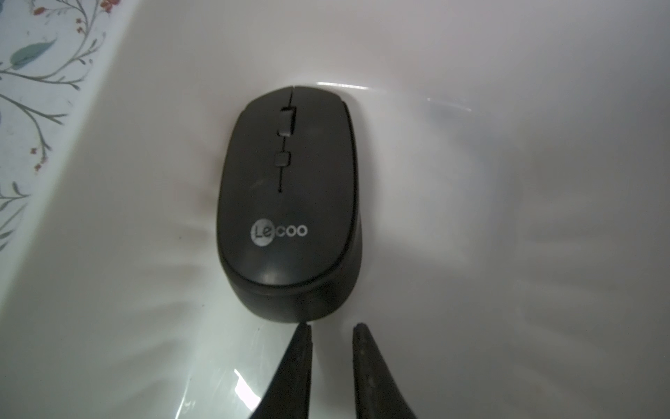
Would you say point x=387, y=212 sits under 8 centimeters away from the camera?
nope
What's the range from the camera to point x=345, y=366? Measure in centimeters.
10.6 centimeters
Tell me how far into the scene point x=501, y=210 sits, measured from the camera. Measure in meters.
0.112 meters
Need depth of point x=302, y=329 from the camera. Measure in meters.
0.090 meters
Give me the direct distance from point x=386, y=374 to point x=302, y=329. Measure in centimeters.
3.4 centimeters
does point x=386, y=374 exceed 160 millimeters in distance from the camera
nope
